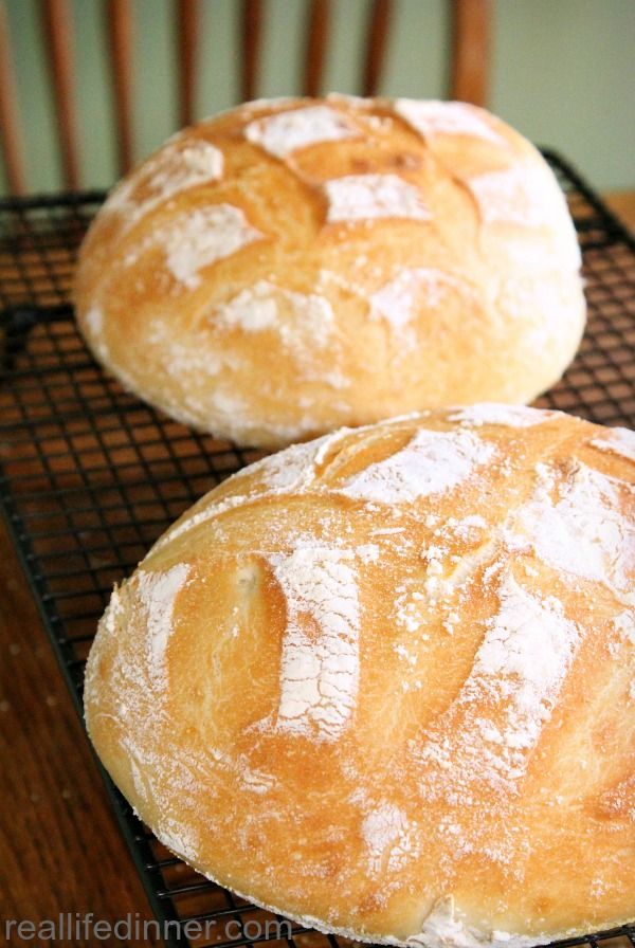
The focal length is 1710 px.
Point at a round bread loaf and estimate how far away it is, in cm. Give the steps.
Pixel: (334, 269)
Edges: (76, 290), (576, 248)
Size in the image = √((576 − 76)² + (290 − 248)²) = 502 px
True size ≈ 21.0 cm
Depth = focal length × true size / size in the image = 1710 × 21.0 / 502 = 71.5 cm
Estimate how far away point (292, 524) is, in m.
0.593
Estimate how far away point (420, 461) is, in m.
0.610
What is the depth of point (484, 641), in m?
0.554
